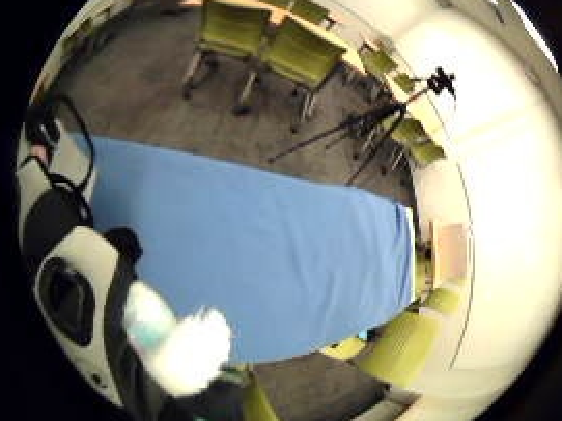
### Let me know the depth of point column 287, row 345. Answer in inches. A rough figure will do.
Roughly 12 in.

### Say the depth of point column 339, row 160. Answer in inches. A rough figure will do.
Roughly 60 in.

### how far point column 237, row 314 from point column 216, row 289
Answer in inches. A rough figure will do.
Roughly 3 in.

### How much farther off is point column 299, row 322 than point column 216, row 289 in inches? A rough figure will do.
Roughly 2 in.

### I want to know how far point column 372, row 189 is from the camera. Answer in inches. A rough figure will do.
Roughly 65 in.

